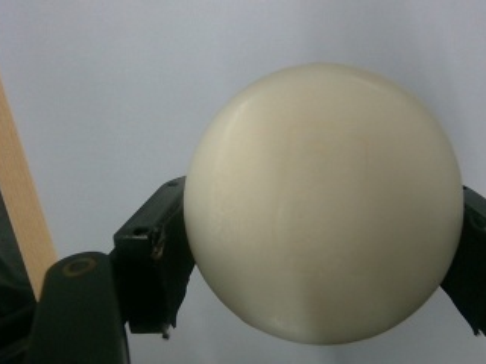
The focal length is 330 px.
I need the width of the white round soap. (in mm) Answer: 54
